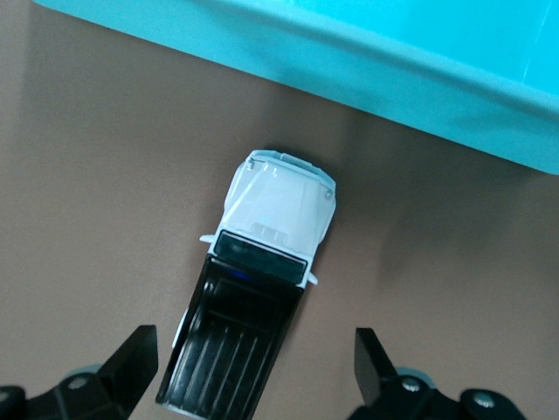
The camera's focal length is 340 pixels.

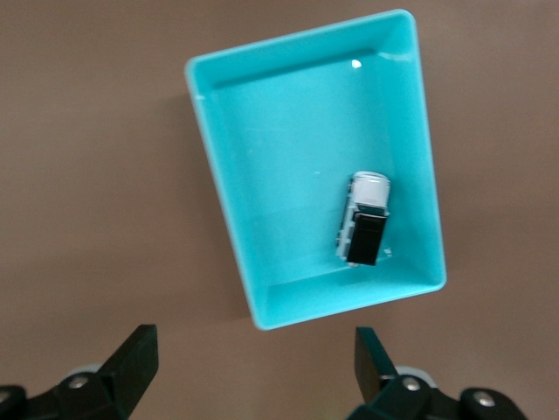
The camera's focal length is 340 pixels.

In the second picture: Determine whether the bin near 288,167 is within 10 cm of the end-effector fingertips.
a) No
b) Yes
a) No
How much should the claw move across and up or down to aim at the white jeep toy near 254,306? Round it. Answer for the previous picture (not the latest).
Left by 0 cm, then up by 2 cm.
